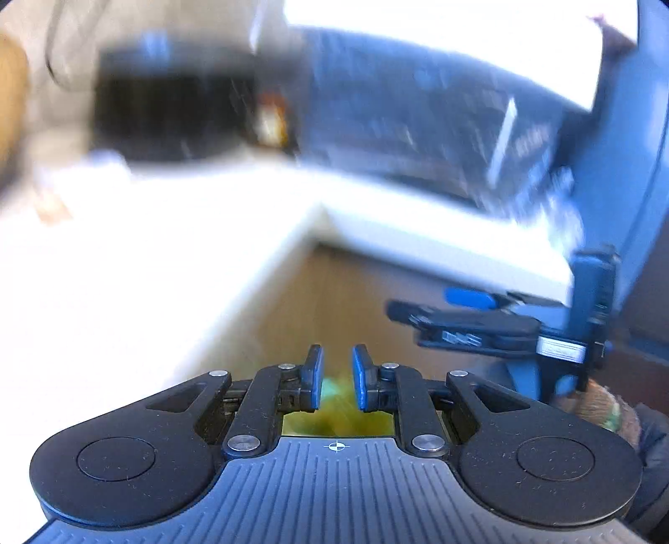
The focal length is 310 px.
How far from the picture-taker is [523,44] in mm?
320

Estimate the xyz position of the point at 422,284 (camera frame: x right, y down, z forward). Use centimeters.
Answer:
(12.8, 1.1, 44.8)

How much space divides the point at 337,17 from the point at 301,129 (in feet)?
0.715

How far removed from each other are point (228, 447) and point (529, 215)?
58.7cm

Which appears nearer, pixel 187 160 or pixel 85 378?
pixel 85 378

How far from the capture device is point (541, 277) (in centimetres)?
37.9

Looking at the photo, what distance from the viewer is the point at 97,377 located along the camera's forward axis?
130mm

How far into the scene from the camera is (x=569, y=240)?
43.3 centimetres

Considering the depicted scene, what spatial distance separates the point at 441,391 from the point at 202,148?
0.499 meters

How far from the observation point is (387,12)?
13.94 inches

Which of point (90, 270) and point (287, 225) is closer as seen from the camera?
point (90, 270)

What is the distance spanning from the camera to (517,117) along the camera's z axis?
0.398m

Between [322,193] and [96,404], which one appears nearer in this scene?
[96,404]

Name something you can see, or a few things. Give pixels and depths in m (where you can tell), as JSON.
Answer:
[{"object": "L-shaped white countertop", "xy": [138, 268], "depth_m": 0.221}, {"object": "yellow liner", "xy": [335, 412]}]

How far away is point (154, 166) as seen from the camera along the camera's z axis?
42.7 centimetres

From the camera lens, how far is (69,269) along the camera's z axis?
0.646ft

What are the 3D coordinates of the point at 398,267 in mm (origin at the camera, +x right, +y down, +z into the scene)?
(90, -13, 436)

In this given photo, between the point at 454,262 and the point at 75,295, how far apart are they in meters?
0.429
